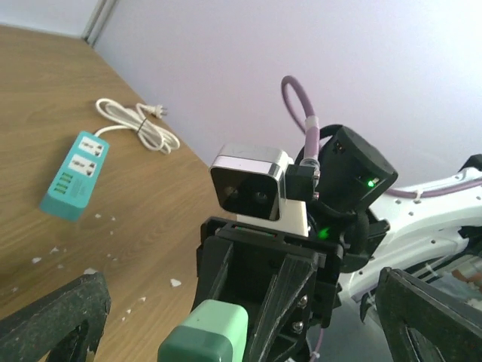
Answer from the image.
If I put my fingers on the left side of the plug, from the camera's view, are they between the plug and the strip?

yes

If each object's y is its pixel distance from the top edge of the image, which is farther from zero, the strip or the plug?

the plug

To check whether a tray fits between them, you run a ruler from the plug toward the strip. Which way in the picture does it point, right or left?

left

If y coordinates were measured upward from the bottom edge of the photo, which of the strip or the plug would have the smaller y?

the plug

